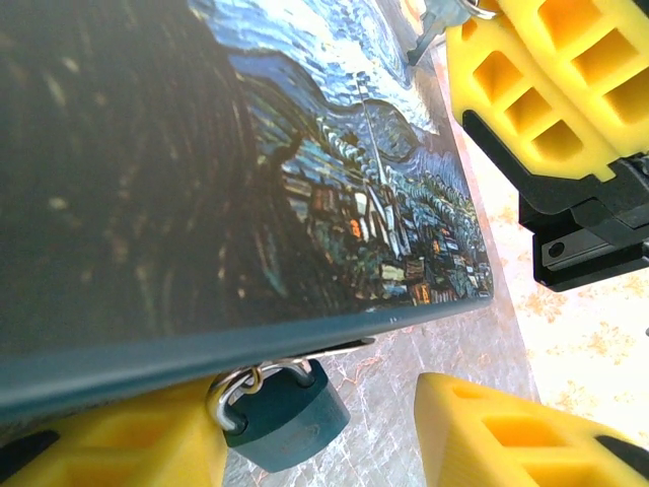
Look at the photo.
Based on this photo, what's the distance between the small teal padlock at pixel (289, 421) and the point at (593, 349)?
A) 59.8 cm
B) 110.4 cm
A
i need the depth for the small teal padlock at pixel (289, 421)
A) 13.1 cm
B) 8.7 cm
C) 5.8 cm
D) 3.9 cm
B
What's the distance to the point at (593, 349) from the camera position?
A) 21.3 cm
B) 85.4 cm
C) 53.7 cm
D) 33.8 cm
C
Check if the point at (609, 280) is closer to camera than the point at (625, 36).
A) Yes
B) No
B
